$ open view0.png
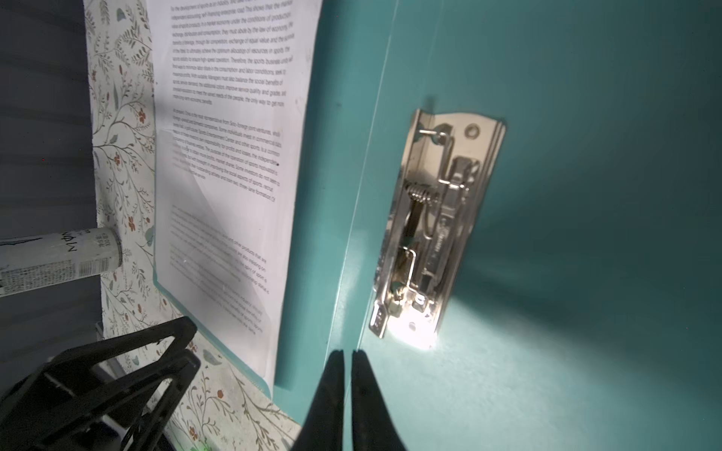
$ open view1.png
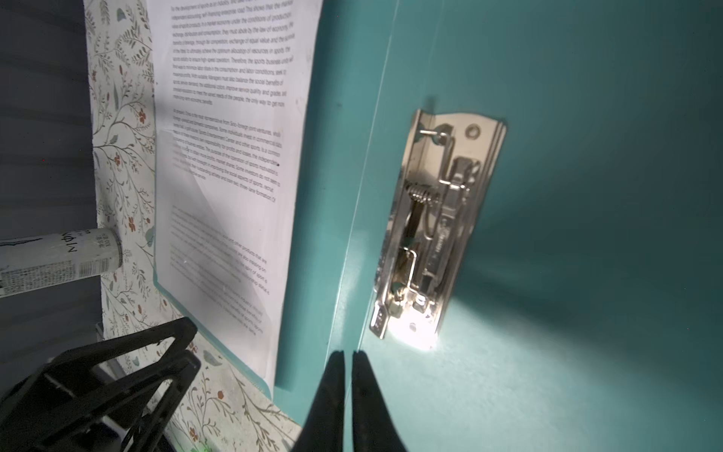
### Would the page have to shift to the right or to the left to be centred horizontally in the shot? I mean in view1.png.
right

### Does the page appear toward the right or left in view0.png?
left

